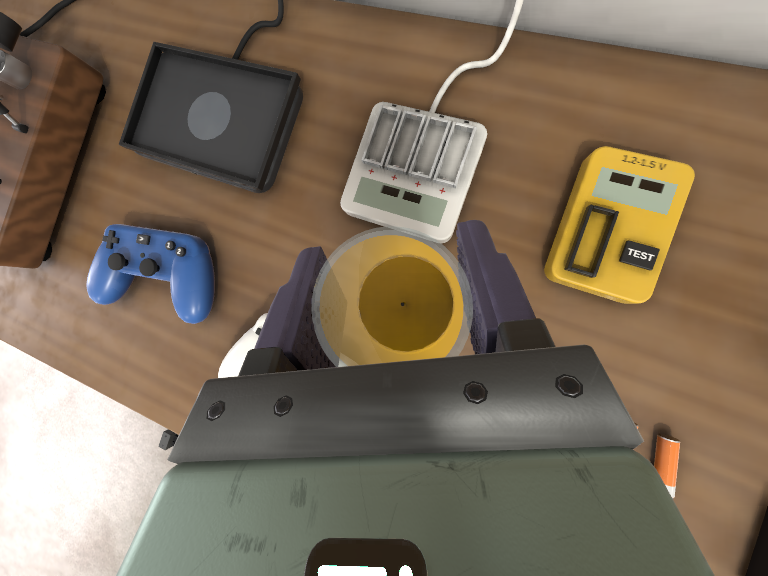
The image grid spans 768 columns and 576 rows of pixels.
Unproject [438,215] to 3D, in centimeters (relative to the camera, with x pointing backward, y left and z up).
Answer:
(-28.9, -5.5, 7.3)

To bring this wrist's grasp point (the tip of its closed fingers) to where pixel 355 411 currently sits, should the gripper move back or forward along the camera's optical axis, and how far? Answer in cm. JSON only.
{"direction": "back", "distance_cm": 6.9}

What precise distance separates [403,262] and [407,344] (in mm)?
42

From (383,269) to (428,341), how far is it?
43 millimetres

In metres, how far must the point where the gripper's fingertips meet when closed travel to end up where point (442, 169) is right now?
0.20

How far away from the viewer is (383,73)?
1.074 feet

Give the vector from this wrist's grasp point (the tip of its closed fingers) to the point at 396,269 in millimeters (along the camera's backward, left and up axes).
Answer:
(-17, -1, 0)

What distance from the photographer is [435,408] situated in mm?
59

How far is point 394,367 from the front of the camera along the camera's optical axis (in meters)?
0.07

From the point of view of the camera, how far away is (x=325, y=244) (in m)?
0.33

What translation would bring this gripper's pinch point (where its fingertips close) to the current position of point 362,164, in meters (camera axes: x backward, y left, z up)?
(-0.176, 0.028, 0.123)

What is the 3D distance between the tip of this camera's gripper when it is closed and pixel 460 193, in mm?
192

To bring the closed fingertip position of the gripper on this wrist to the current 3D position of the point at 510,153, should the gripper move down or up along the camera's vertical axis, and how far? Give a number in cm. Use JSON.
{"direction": "up", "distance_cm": 13.0}

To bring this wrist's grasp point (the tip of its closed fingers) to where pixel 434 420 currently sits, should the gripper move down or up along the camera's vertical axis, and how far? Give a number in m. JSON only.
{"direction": "down", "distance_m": 0.036}

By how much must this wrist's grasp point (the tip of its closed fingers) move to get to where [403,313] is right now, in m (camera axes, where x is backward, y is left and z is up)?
(-0.016, -0.005, -0.022)

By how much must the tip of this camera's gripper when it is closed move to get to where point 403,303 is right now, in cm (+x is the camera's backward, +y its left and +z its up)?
(-0.8, -0.4, -1.7)

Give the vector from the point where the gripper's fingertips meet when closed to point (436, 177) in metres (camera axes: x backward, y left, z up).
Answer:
(-0.154, -0.047, 0.100)

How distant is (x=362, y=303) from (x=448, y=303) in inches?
1.73

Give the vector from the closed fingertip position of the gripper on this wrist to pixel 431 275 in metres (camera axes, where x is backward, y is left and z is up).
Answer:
(-0.014, -0.019, -0.003)

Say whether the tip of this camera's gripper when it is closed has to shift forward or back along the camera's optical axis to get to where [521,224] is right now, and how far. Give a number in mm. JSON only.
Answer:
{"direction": "forward", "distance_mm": 161}
